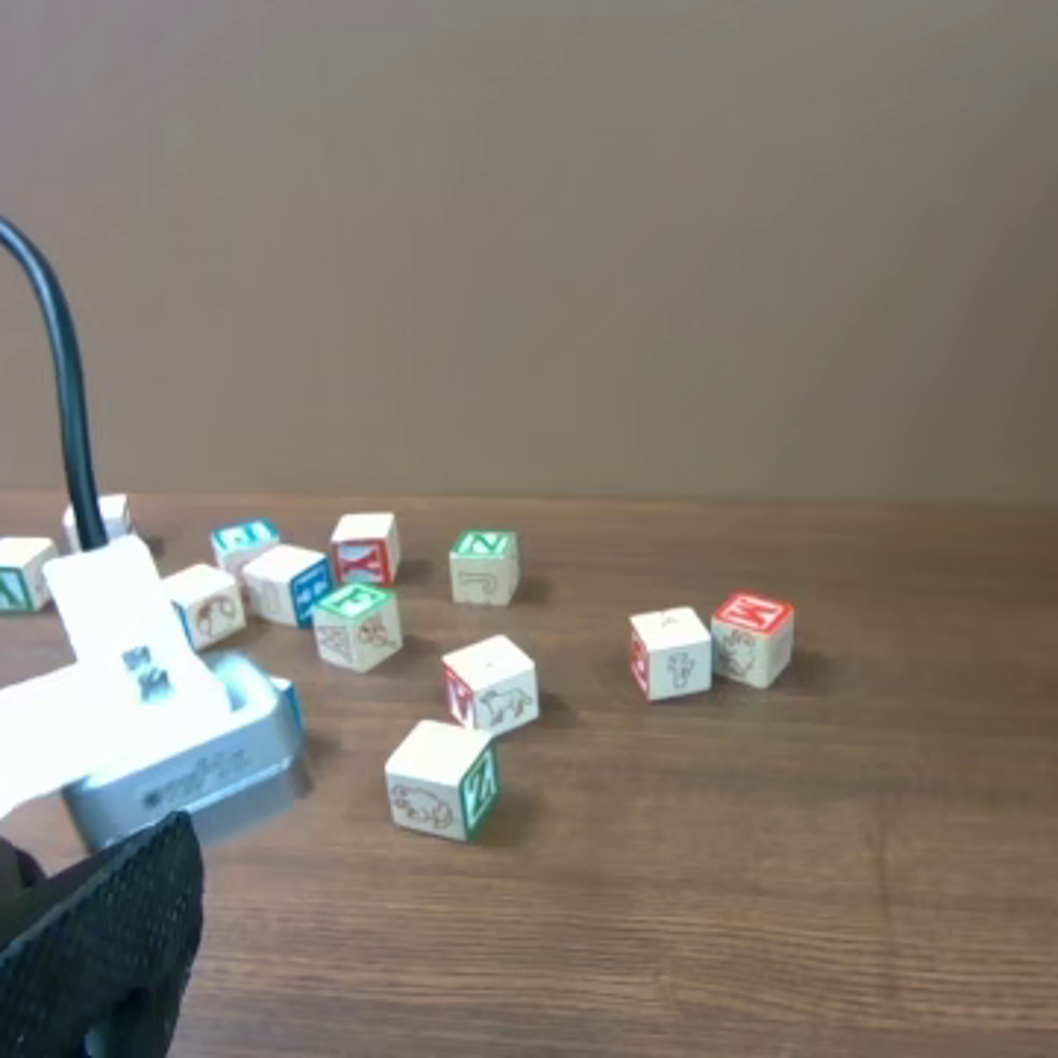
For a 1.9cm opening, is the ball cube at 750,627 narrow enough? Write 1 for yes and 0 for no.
0

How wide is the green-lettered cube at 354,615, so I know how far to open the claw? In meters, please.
0.04m

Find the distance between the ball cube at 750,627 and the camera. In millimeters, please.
433mm

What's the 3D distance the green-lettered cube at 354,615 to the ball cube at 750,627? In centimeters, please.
18cm

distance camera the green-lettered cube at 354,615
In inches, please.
17in

